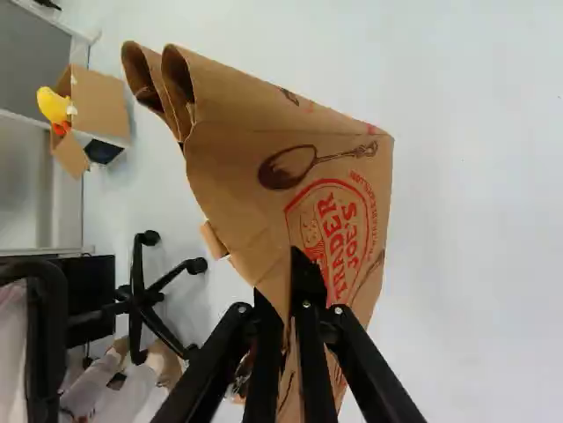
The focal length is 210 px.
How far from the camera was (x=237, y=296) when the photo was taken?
0.86m

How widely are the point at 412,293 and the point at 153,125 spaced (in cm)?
149.3

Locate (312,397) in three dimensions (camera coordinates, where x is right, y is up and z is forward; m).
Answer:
(0.009, -0.070, 0.082)

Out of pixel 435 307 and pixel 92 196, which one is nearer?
pixel 435 307

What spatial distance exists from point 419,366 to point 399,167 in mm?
561

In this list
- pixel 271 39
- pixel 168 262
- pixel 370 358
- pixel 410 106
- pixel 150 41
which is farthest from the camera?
pixel 150 41

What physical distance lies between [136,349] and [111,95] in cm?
138.9

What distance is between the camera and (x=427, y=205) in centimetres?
58.7

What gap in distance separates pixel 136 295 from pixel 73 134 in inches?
33.74

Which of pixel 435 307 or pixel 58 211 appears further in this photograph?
pixel 58 211

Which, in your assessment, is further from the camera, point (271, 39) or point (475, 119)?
point (271, 39)

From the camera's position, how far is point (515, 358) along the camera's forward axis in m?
0.47

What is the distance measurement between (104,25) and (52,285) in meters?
2.34

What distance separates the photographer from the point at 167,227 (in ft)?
3.56

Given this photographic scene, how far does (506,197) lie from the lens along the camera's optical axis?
1.671 feet

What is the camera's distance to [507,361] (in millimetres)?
482

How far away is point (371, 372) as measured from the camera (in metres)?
0.09

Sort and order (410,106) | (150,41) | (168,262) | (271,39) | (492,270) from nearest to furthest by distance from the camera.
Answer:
(492,270) < (410,106) < (271,39) < (168,262) < (150,41)

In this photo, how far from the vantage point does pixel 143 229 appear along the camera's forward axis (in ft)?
3.84

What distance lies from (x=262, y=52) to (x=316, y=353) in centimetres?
111.7

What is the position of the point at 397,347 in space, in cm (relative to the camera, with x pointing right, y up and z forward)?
(30.8, -36.5, 59.3)

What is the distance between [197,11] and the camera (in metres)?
1.12

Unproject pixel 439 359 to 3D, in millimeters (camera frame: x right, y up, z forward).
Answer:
(400, -373, 547)
